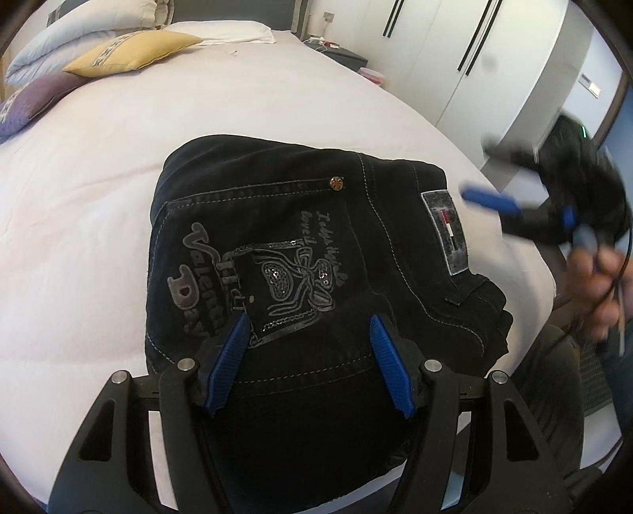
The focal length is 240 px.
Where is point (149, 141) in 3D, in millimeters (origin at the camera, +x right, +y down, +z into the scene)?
(-194, -148, 232)

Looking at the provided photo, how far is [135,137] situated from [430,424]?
0.378 meters

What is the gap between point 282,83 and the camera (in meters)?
0.414

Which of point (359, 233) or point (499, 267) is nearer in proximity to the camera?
point (359, 233)

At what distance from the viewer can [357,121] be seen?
1.142ft

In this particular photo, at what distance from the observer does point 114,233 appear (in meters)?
0.159

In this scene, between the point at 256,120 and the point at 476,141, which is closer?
the point at 256,120

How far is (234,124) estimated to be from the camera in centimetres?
27.5

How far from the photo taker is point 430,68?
962mm

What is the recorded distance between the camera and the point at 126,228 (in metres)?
0.165

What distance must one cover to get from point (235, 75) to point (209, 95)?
152 mm

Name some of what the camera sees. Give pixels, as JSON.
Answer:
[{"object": "white bed", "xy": [99, 166]}, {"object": "folded black pants", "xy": [301, 253]}]

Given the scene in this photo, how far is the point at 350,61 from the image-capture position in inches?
48.45

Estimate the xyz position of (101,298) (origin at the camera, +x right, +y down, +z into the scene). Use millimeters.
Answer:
(-147, 27, 129)

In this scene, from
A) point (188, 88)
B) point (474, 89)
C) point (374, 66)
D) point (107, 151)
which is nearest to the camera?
point (107, 151)

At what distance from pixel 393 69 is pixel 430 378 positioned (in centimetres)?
184.0

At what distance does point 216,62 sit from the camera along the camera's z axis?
0.480m

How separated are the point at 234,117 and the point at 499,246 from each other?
0.397m
